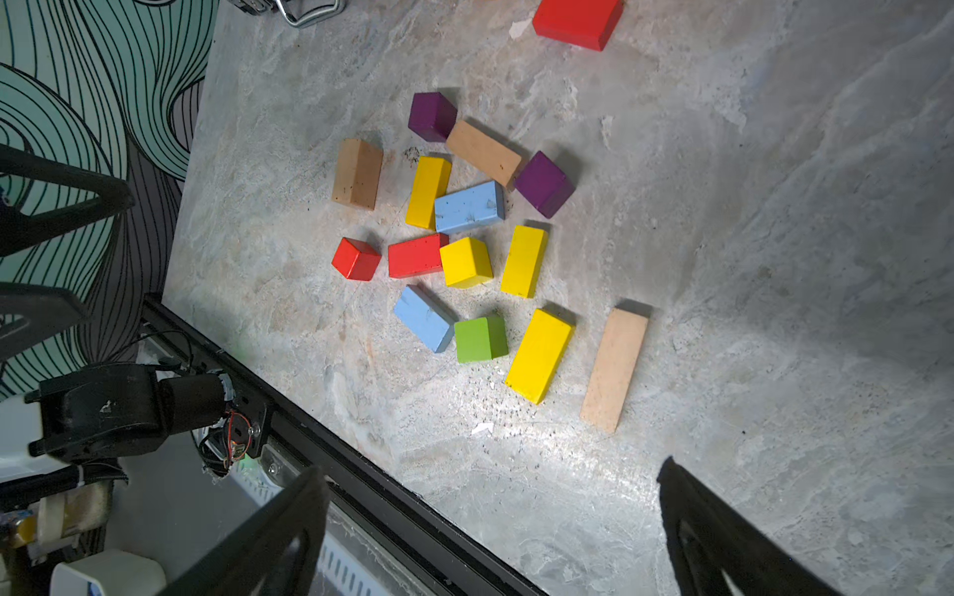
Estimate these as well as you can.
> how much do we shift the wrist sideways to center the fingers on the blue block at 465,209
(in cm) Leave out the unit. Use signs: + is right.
-1.9
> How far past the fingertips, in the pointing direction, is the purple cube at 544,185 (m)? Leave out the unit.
0.184
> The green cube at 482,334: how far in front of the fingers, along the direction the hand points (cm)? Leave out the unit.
15.4
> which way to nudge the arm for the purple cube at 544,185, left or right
right
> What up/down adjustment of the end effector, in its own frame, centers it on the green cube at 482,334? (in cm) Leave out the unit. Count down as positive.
5.1
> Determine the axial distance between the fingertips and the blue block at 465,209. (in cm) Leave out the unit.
22.0
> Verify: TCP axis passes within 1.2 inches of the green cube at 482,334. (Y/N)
N
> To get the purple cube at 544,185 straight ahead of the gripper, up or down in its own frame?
up
